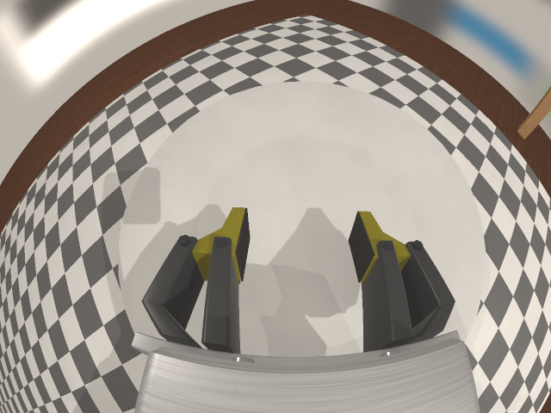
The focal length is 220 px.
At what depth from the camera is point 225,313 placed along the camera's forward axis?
0.178 feet

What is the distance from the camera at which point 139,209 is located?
0.12m

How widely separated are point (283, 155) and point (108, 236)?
149 millimetres

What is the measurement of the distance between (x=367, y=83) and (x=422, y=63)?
2.76 m

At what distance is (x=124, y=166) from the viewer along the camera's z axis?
0.16 meters

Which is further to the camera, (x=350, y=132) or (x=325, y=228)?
(x=350, y=132)

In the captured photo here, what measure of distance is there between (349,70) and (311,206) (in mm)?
173

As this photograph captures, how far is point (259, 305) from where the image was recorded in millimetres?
107

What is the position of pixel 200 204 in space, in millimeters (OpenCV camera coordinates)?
(-49, -1, 134)

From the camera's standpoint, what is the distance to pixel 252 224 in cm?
12.6

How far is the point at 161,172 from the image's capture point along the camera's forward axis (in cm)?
13.4

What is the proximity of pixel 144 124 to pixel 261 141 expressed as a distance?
0.437 ft

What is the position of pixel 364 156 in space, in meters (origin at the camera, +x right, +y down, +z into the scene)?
(0.063, -0.035, 0.141)

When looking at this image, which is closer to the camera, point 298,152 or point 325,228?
point 325,228

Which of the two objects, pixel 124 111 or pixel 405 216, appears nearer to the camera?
pixel 405 216

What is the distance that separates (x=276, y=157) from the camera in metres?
0.14

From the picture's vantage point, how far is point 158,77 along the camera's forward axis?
22.1cm
